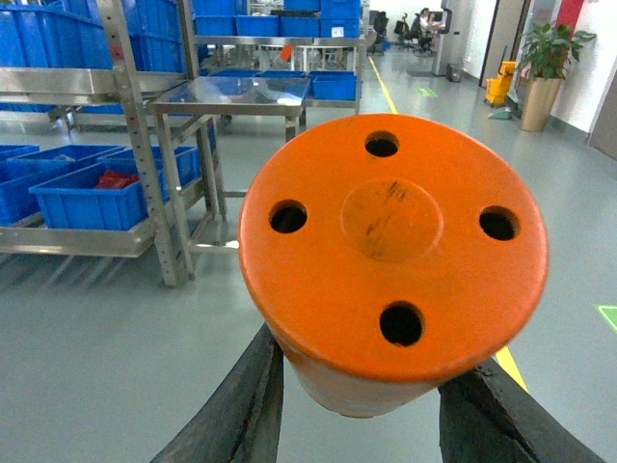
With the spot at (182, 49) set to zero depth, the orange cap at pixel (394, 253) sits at -1715mm.
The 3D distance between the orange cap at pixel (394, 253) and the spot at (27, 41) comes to 1431mm.
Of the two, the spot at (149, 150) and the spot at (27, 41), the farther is the spot at (149, 150).
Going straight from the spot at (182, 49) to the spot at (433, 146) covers 2024mm.
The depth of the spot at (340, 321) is 66mm.
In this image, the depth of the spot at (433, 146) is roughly 68mm.
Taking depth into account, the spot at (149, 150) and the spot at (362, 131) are 1478mm apart.
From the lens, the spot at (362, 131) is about 69mm away.
